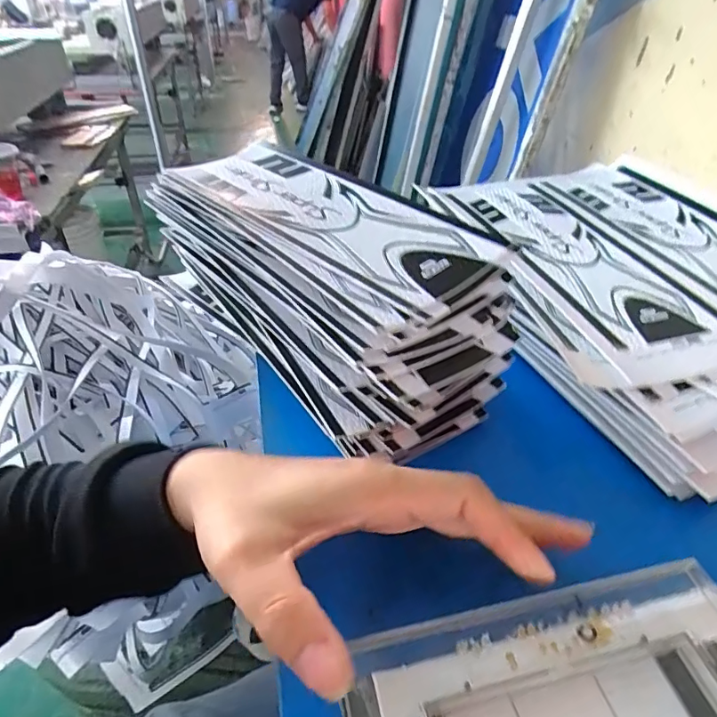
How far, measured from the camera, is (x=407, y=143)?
210.6 cm

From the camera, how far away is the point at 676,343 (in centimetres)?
33.0

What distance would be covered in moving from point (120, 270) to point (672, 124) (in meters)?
1.255

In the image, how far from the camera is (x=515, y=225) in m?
0.459

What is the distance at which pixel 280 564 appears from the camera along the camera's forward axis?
0.585ft

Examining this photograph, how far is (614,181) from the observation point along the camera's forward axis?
546 mm

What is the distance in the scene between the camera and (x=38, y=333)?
0.575 m

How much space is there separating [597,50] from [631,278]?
1.270 m

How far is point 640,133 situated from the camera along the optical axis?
127.0 centimetres

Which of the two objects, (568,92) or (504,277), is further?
(568,92)

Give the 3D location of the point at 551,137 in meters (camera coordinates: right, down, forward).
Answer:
(0.562, -0.645, 1.468)

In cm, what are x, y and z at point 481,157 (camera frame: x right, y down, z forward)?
(42.6, -69.7, 174.1)

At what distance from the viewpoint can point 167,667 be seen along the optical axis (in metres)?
0.681

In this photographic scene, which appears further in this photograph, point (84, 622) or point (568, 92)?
point (568, 92)

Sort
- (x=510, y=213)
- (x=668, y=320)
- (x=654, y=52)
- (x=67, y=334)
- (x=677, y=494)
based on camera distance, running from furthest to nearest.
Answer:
(x=654, y=52) > (x=67, y=334) > (x=510, y=213) > (x=668, y=320) > (x=677, y=494)

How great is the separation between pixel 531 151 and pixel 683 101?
1.319 ft

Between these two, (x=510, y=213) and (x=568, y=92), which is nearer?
(x=510, y=213)

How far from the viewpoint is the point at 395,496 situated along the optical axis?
0.662 feet

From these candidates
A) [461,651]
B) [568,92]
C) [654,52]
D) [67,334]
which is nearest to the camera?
[461,651]

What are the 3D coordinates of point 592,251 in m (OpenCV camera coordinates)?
(0.199, -0.091, 0.427)

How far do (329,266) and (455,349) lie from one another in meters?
0.088

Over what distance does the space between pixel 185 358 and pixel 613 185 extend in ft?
1.909

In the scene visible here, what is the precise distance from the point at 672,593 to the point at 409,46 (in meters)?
2.502
